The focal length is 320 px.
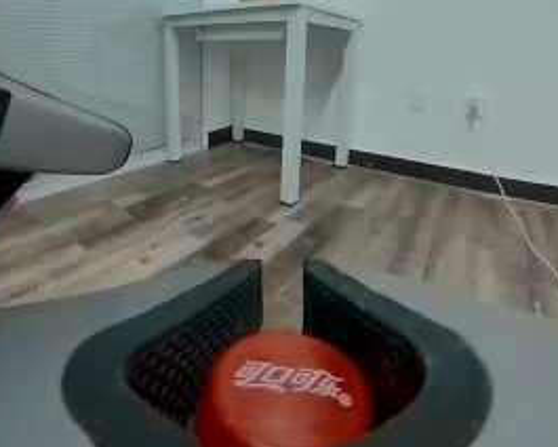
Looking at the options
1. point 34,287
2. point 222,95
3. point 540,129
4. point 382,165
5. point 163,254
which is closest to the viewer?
point 34,287

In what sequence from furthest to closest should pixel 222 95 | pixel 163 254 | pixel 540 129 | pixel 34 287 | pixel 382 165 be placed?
pixel 222 95 → pixel 382 165 → pixel 540 129 → pixel 163 254 → pixel 34 287

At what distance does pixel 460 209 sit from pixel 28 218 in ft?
5.272

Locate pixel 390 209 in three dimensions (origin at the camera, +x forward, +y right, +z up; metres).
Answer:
(1.220, 0.428, 0.038)

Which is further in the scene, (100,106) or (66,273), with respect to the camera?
(100,106)

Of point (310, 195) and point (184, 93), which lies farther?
point (184, 93)

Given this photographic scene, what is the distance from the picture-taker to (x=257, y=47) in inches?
64.50

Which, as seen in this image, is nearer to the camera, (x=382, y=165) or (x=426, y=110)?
(x=426, y=110)

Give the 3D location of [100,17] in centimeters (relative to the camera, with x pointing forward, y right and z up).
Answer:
(103.9, -78.0, 80.0)

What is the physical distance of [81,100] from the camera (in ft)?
3.775

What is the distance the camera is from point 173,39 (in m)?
1.306

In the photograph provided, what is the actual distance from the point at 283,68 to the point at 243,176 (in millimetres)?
666

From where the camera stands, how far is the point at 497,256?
933 millimetres

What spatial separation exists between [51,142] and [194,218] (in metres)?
1.059

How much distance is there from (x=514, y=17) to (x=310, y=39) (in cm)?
98.5

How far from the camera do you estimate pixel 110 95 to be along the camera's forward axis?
1.251 metres

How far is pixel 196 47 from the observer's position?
1497 mm

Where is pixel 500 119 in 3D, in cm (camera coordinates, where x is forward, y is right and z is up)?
(116.1, 96.1, 38.1)

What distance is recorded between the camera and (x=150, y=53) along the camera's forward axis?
130.9cm

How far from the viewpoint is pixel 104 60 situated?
1149mm

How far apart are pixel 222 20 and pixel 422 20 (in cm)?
89.3

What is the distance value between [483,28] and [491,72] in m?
0.195

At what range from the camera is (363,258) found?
96.4 cm
